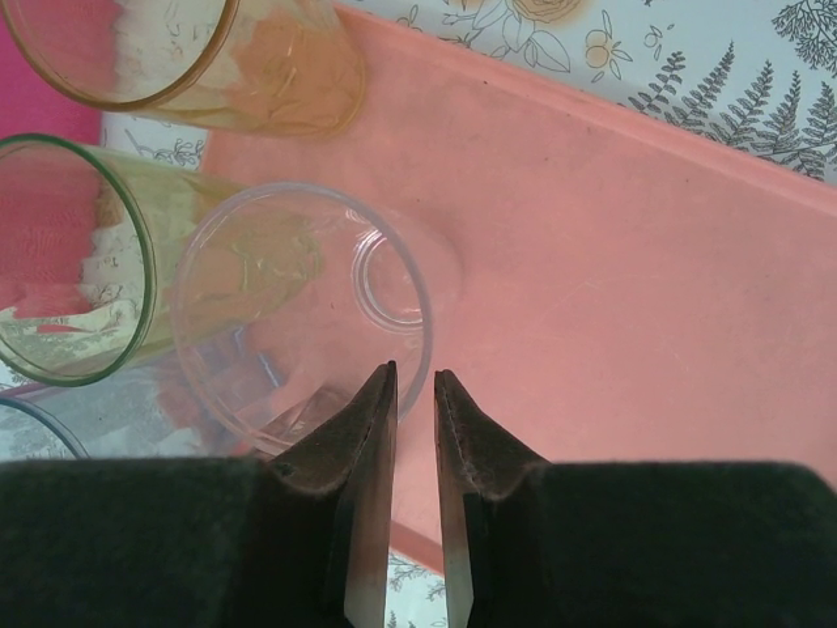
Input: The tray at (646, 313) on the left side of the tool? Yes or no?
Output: no
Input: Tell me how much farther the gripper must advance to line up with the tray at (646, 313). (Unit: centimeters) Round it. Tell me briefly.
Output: About 9 centimeters, forward only.
